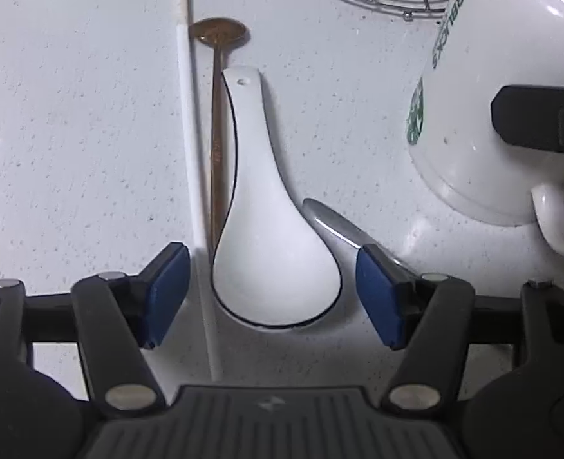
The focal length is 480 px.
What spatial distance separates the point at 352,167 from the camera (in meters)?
0.209

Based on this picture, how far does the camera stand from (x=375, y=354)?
0.563 ft

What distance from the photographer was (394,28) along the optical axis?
0.258 metres

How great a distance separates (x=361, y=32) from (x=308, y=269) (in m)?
0.151

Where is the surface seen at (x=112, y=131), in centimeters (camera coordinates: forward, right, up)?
(20.6, -7.6, 4.2)

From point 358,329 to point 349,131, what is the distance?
0.092 m

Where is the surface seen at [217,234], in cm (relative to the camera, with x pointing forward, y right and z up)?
(18.7, -2.5, -0.2)

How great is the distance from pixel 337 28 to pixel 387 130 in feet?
0.248

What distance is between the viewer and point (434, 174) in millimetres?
195

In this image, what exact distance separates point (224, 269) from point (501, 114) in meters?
0.106

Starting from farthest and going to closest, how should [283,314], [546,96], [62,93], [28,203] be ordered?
[62,93] → [28,203] → [283,314] → [546,96]

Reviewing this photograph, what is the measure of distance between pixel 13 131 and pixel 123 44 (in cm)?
7.6

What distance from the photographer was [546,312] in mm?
83

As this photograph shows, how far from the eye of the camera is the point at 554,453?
4.9 cm

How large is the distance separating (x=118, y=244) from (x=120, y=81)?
89 mm

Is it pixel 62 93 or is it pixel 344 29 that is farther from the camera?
pixel 344 29

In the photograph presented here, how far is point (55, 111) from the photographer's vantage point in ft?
0.685

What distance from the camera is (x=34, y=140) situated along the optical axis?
200 mm

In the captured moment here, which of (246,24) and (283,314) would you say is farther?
(246,24)

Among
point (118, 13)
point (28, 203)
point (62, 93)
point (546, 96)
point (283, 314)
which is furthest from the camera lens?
point (118, 13)

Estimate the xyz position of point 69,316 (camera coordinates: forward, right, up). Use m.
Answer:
(0.090, -0.042, -0.019)

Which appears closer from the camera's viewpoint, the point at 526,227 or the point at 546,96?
the point at 546,96

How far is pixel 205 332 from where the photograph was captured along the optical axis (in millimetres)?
169
